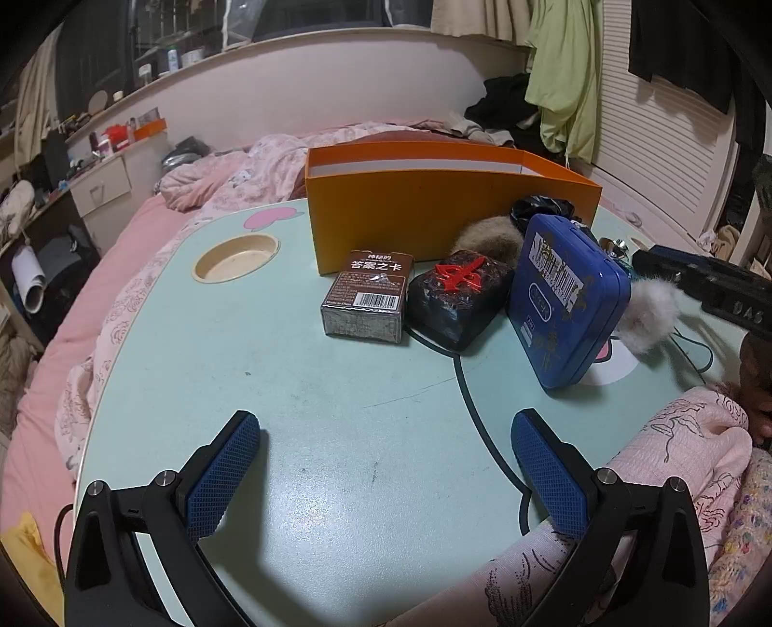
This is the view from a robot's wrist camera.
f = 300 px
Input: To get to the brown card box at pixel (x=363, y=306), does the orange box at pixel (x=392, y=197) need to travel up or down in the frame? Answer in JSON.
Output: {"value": "down"}
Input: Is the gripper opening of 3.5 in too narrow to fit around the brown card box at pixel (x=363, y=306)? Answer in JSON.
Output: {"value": false}
